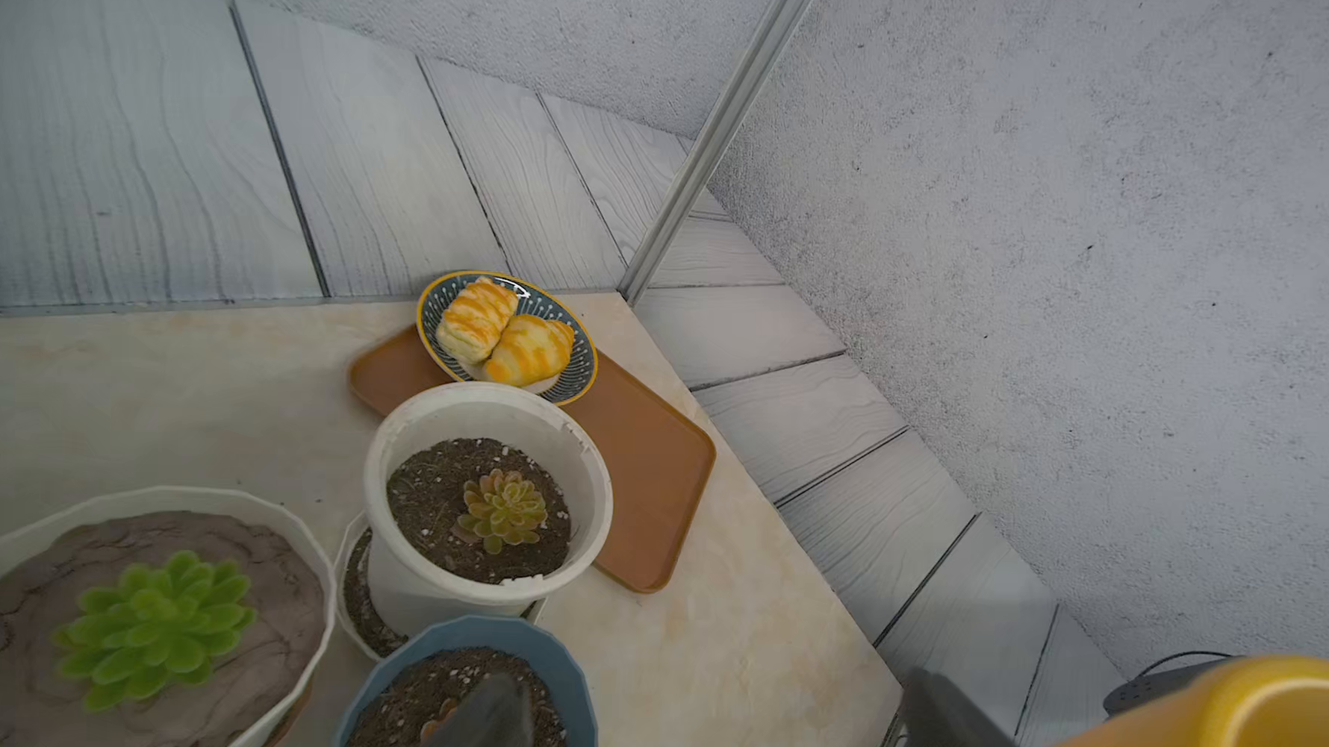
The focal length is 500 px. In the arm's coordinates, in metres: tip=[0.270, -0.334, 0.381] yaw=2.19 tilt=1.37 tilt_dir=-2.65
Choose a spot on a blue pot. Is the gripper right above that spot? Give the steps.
Blue pot: at (502, 633)
Going straight down, the gripper lands: below the picture
Offset right in the picture ≈ 0.009 m
Offset up in the picture ≈ 0.115 m
Picture right, in the arm's axes = (cos(yaw), sin(yaw)) = (cos(2.19), sin(2.19)) = (-0.580, 0.814)
Picture up, in the arm's axes = (-sin(yaw), cos(yaw)) = (-0.814, -0.580)
Move = offset right · picture right + offset up · picture up = 0.009 · (-0.580, 0.814) + 0.115 · (-0.814, -0.580) = (-0.099, -0.059) m
Goal = tip + move = (0.270, -0.334) + (-0.099, -0.059) = (0.171, -0.393) m
Distance to move = √((-0.099)² + (-0.059)²) = 0.115 m
Lined up (within 0.02 m)? 0.115 ≥ 0.02, so no
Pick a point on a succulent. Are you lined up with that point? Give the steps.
Succulent: at (148, 633)
Going straight down, the gripper lands: below the picture
Offset right in the picture ≈ -0.144 m
Offset up in the picture ≈ 0.068 m
Picture right, in the arm's axes = (cos(yaw), sin(yaw)) = (cos(2.19), sin(2.19)) = (-0.580, 0.814)
Picture up, in the arm's axes = (-sin(yaw), cos(yaw)) = (-0.814, -0.580)
Move = offset right · picture right + offset up · picture up = -0.144 · (-0.580, 0.814) + 0.068 · (-0.814, -0.580) = (0.028, -0.157) m
Goal = tip + move = (0.270, -0.334) + (0.028, -0.157) = (0.298, -0.491) m
Distance to move = √(0.028² + (-0.157)²) = 0.159 m
Lined up (within 0.02 m)? 0.159 ≥ 0.02, so no
